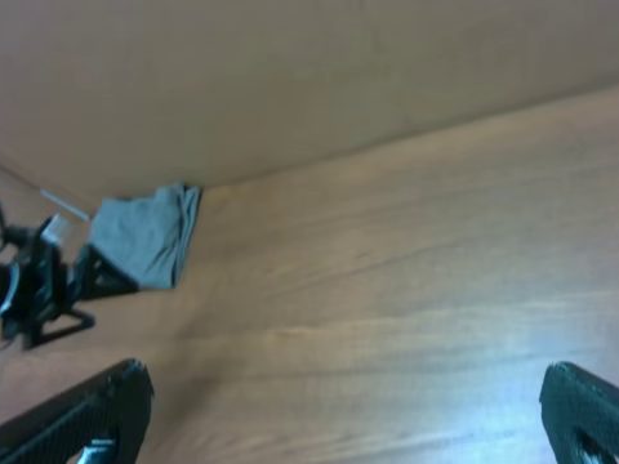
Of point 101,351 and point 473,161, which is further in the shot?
point 101,351

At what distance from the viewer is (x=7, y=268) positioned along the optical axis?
448 millimetres

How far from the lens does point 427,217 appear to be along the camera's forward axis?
69.4 centimetres

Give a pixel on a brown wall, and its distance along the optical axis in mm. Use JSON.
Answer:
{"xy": [324, 79], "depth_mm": 726}

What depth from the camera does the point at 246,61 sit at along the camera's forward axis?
0.710m

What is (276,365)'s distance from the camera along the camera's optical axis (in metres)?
0.668

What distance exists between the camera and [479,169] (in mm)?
699

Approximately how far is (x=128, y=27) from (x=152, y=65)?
69mm

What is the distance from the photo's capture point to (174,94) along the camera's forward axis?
2.569 ft

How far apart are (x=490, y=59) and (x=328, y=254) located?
0.427 meters

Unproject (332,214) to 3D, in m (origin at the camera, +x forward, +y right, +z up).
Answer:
(0.796, 0.044, 0.033)

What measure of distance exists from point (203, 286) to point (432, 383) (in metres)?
0.486

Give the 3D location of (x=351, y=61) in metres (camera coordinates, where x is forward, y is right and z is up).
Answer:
(0.693, 0.071, 0.285)

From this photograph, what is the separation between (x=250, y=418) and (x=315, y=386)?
111 millimetres

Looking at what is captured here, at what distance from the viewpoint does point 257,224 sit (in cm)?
87.2

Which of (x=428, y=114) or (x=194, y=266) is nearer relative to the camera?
(x=428, y=114)

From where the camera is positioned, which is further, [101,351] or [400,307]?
[101,351]

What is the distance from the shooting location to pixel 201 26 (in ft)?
2.176
